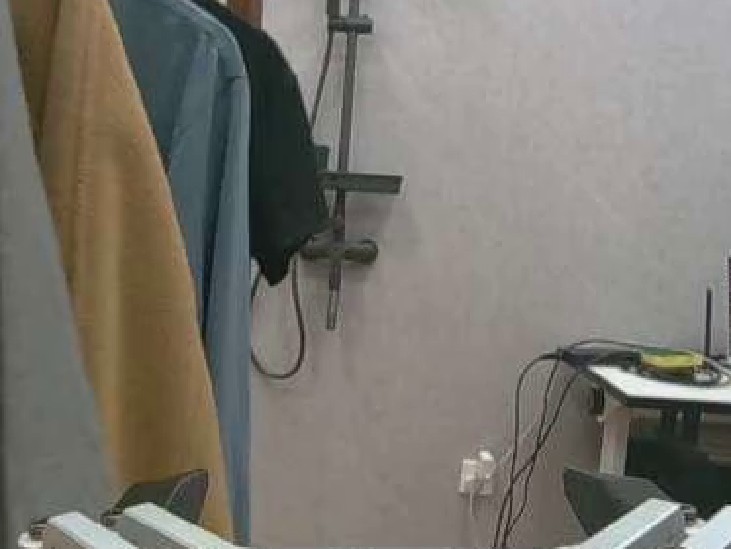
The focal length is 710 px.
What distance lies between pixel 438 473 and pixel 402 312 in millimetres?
414

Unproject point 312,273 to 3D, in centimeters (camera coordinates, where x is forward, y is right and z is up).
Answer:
(171.9, -12.9, 0.2)

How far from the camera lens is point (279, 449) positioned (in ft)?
5.780

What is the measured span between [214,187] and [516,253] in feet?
3.944

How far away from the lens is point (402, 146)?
1.715 m

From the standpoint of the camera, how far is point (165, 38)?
2.056 ft

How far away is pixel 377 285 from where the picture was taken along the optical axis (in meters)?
1.736

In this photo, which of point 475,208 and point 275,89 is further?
point 475,208

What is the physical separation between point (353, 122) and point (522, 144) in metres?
0.406

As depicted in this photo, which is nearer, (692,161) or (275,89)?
(275,89)

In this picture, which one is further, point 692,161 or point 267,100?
point 692,161

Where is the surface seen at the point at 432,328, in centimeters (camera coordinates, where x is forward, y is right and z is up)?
(174.8, 16.2, -13.2)

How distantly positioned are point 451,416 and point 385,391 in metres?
0.177

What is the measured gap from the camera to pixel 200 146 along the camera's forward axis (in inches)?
24.72

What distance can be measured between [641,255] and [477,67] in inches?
23.77

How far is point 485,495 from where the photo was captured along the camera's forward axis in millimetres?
1770

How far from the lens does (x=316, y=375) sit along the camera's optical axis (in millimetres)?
1749

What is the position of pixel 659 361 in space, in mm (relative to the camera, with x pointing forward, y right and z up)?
(1483, 602, -180)

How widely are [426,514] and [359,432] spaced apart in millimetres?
269

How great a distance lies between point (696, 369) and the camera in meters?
1.478

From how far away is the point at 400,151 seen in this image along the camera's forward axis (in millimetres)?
1716
